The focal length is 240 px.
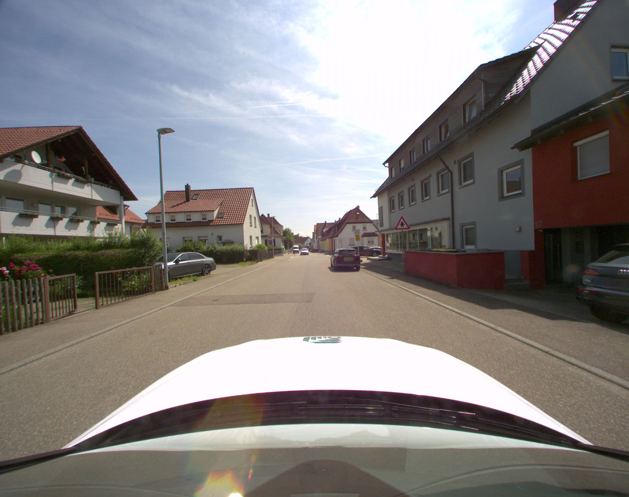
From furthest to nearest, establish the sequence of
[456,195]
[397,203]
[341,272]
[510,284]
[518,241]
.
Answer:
[397,203] → [341,272] → [456,195] → [518,241] → [510,284]

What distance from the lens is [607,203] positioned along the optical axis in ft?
20.8

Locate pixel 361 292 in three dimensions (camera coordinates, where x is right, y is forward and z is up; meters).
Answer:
(1.46, 8.07, -1.52)

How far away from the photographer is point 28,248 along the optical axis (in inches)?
380

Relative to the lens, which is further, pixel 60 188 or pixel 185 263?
pixel 60 188

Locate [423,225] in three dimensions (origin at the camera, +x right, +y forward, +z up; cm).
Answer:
(704, 1590, 145)

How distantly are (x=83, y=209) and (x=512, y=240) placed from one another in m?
28.1

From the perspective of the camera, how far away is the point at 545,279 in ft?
27.5

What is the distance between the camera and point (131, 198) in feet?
65.5

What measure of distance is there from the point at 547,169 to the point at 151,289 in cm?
1451

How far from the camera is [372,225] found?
155 ft

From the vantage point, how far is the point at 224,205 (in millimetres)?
29133

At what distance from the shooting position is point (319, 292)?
26.9 feet

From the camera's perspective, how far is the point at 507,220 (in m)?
9.47

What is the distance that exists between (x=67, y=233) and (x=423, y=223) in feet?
76.0

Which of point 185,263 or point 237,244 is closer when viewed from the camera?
point 185,263

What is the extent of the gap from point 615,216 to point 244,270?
17.3 m

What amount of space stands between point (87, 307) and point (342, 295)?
762cm

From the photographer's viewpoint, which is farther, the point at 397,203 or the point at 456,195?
the point at 397,203

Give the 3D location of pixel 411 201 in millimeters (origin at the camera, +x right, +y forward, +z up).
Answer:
(6999, 17868, 3437)

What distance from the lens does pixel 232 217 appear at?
2748cm

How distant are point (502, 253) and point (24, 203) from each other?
89.6 ft

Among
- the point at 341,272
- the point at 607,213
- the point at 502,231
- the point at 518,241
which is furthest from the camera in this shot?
the point at 341,272
